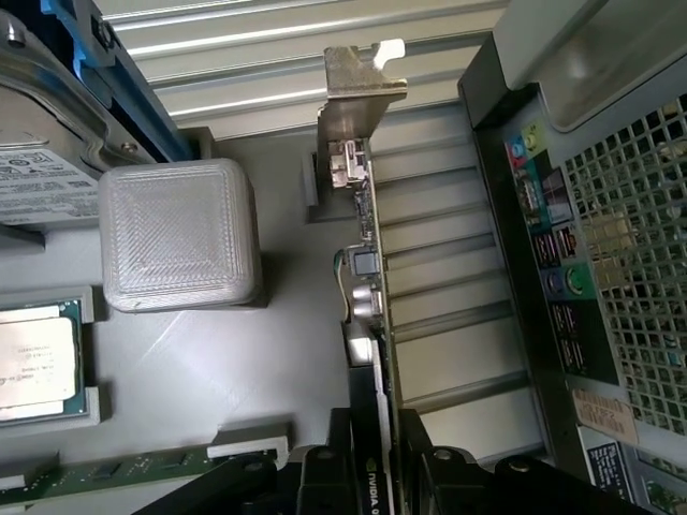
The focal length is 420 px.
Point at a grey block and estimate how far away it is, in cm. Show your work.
Location: (177, 231)
Endpoints: (101, 241), (256, 229)
Size in the image = sqrt((256 - 101)^2 + (241 - 229)^2) = 155 px
Physical size: about 2.9 cm
Distance = focal length * physical size / size in the image = 420 * 2.9 / 155 = 7.9 cm
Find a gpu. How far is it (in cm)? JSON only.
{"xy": [369, 279], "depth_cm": 13.7}
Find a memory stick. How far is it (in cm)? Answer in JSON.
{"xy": [140, 467], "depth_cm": 19.1}
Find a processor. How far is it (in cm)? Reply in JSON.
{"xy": [33, 358], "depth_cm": 18.9}
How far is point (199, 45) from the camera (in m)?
0.234
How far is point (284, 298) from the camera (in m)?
0.217
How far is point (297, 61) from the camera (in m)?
0.238
